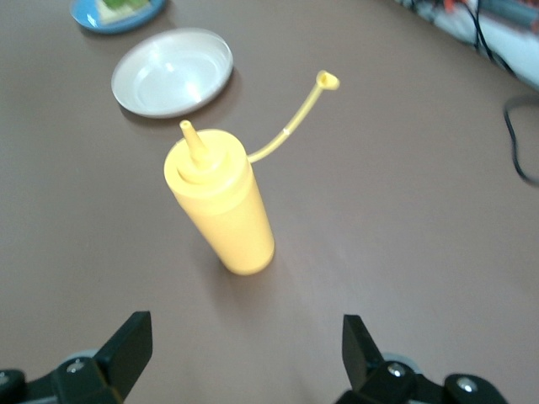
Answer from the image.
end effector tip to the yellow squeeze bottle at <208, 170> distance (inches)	4.1
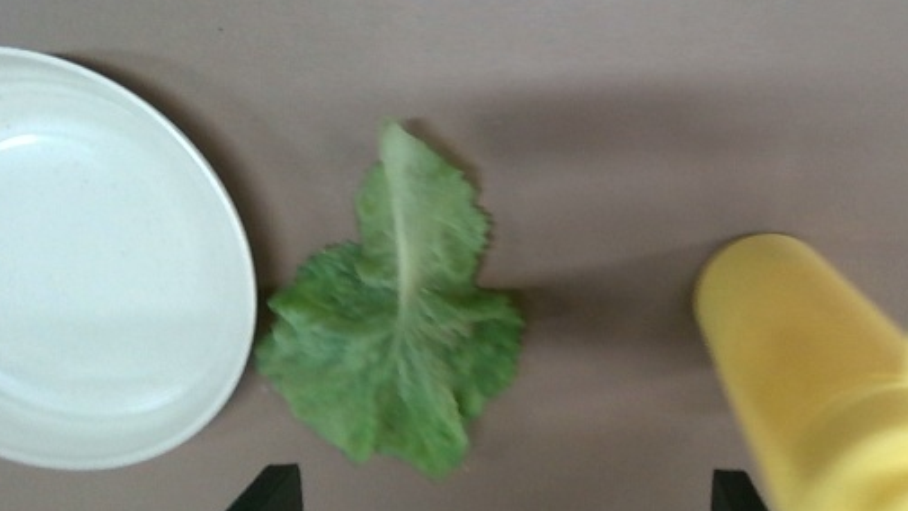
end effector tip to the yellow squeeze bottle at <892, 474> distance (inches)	3.7
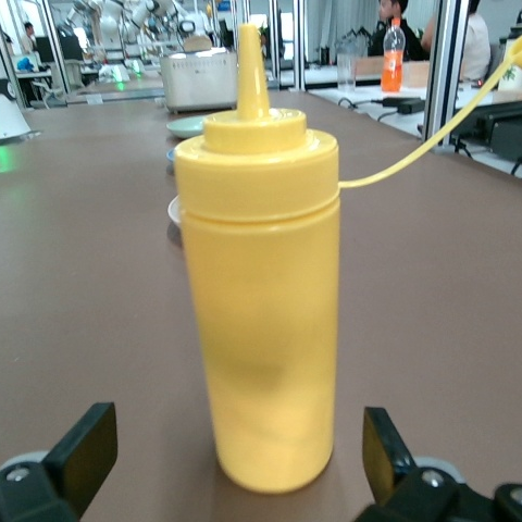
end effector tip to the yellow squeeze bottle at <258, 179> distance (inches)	3.6
